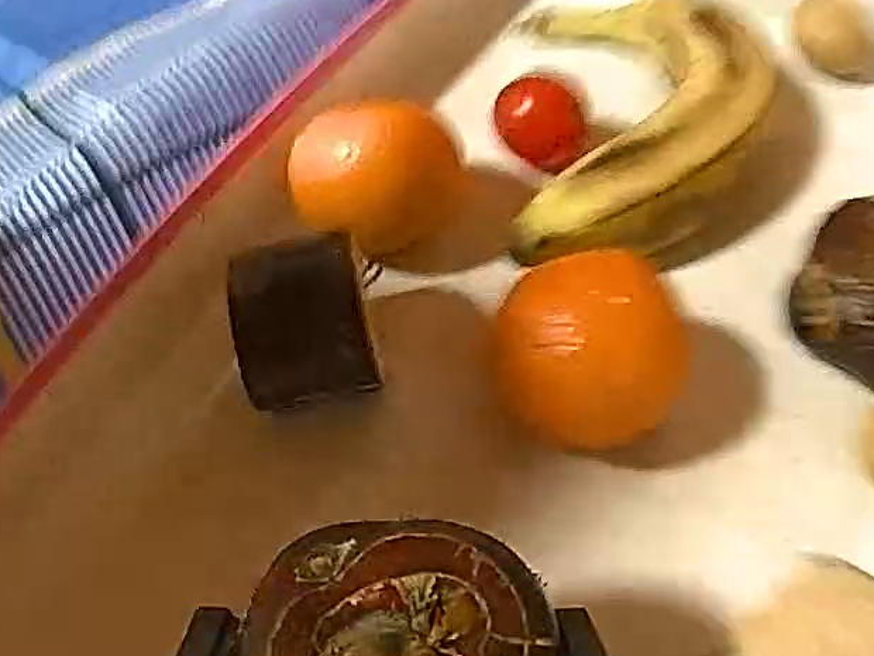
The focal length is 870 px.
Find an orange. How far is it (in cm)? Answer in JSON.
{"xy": [591, 346], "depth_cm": 14.9}
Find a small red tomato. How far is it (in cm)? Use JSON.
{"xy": [536, 116], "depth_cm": 20.6}
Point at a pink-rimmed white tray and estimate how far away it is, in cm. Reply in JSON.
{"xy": [121, 493], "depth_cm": 18.7}
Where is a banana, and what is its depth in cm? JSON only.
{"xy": [646, 186], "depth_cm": 18.0}
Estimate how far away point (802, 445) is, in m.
0.166
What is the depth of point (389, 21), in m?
0.235
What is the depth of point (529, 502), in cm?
17.0
